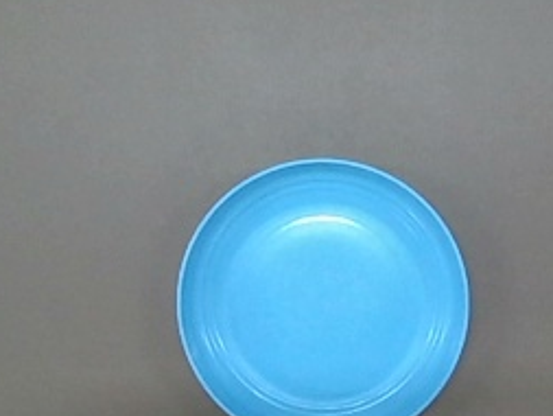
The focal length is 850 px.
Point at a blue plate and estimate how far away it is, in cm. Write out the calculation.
Position in the image: (322, 281)
Edges: (178, 304), (468, 304)
Apparent span = 468 − 178 = 290 px
Physical span ≈ 19.7 cm
Distance from the camera = focal length × physical span ÷ apparent span = 850 × 19.7 ÷ 290 = 57.7 cm
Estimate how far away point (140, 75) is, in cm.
58.8
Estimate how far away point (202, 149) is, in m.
0.591
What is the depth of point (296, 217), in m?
0.586
